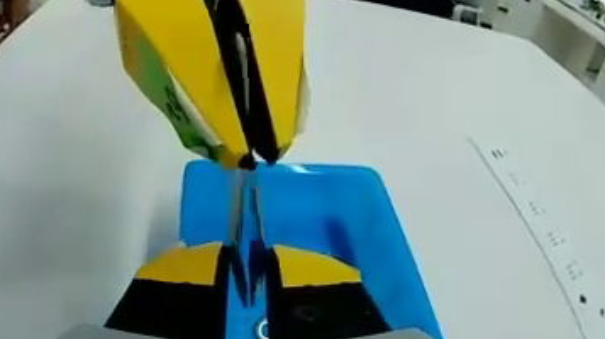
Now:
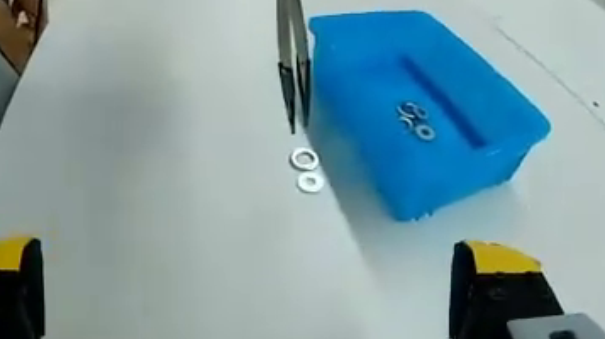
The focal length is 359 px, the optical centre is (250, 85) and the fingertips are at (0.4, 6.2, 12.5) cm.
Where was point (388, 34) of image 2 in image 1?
[328, 193]
